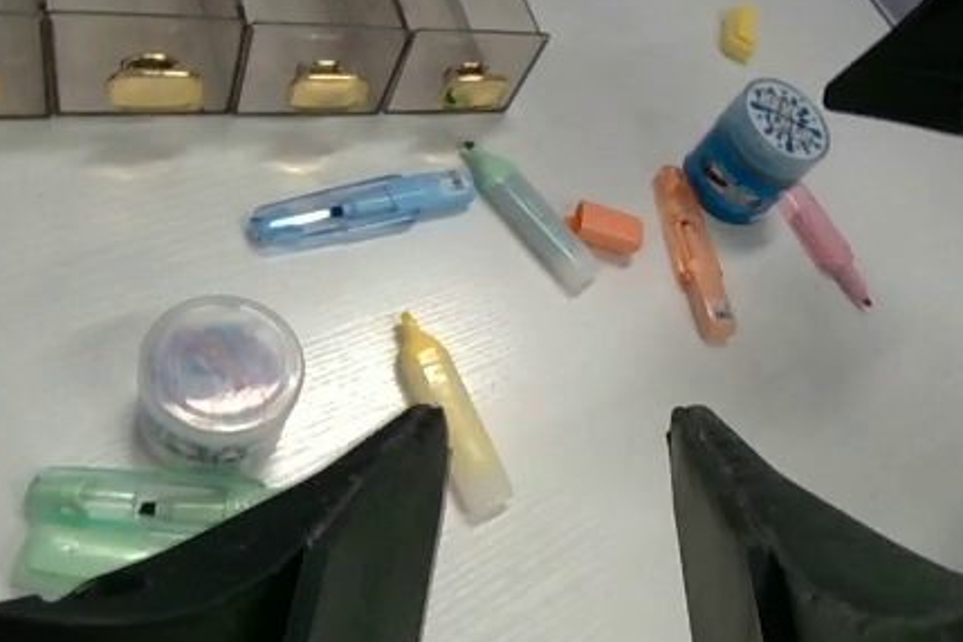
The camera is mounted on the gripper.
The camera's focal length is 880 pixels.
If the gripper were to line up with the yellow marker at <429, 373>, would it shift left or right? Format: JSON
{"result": "left"}
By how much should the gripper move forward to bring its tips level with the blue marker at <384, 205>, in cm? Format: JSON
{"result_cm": 24.5}
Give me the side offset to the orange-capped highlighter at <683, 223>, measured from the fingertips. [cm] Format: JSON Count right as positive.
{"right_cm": 6.5}
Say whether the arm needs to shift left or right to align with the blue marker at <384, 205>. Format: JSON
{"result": "left"}
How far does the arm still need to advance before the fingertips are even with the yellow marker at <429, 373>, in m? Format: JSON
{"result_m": 0.160}
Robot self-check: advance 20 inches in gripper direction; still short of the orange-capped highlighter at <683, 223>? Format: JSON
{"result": false}
